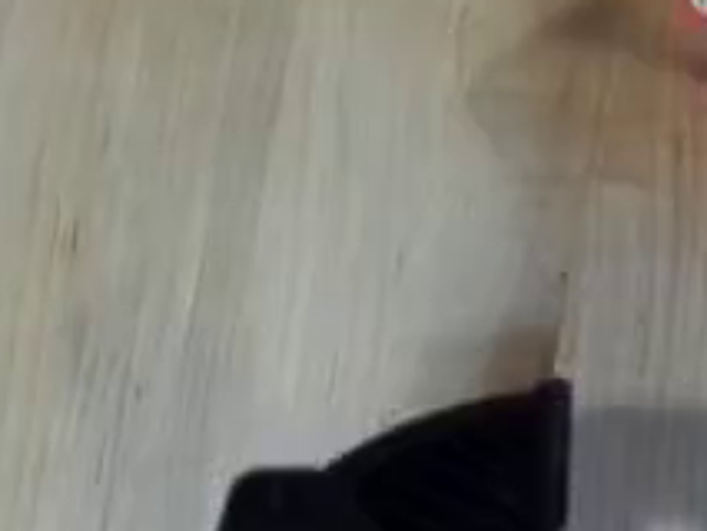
What's the depth of the spot at pixel (595, 121) in this frame? -> 0.326 m
distance from the spot at pixel (297, 247) to the spot at pixel (705, 207)? -> 0.114 m
Next: the spot at pixel (705, 207) or the spot at pixel (174, 260), which is closer to the camera? -> the spot at pixel (705, 207)
How far away does the spot at pixel (297, 247) sit from the point where this was shot? -> 0.348 m
Camera-to-spot at pixel (482, 340) range? -> 0.324 m
